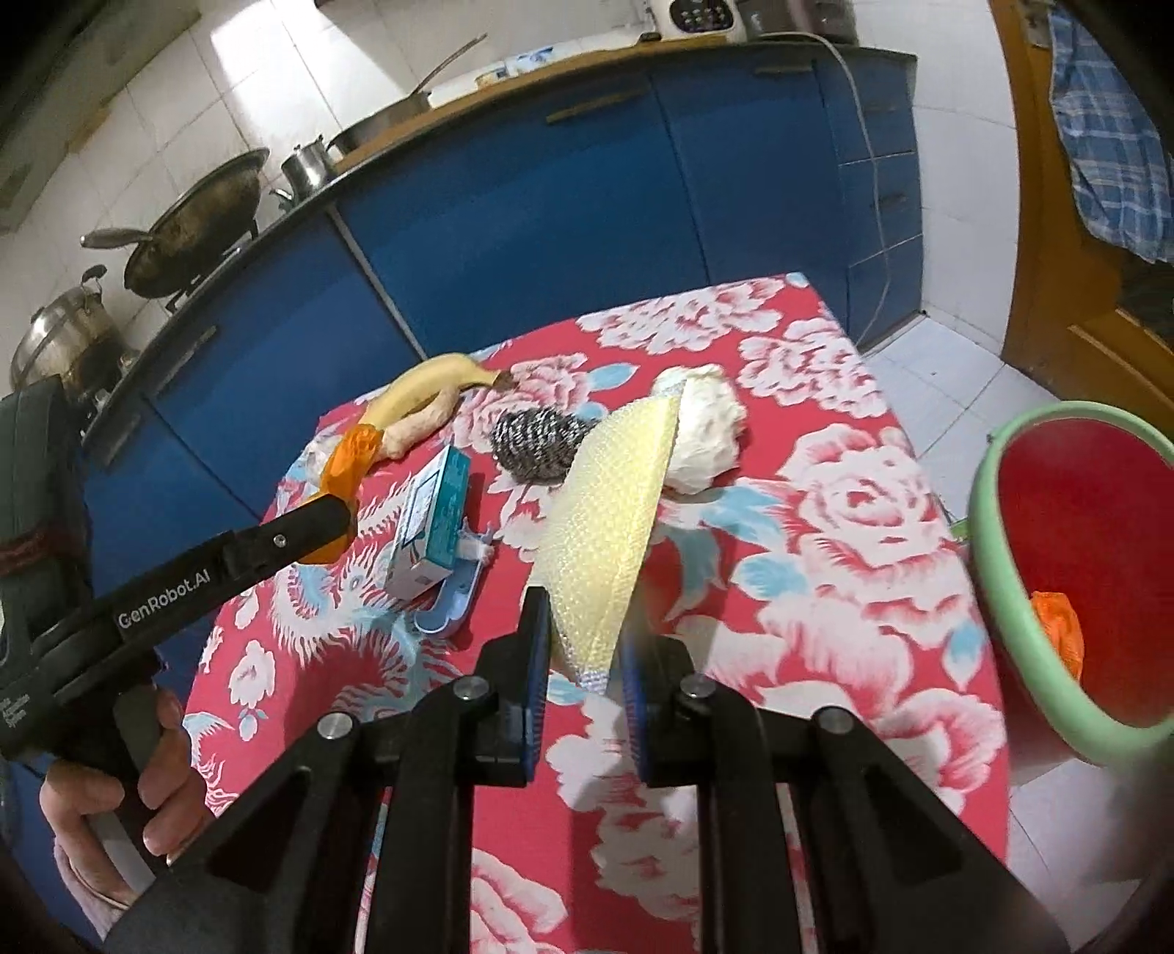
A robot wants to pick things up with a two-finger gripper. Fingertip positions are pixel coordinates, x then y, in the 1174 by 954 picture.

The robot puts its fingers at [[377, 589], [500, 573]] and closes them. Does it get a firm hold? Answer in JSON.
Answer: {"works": true}

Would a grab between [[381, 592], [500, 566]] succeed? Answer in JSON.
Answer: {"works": true}

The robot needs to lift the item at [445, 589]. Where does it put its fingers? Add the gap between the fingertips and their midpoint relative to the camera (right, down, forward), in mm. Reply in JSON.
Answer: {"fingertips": [[387, 556], [508, 522]], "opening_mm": 90, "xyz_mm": [-85, 33, 261]}

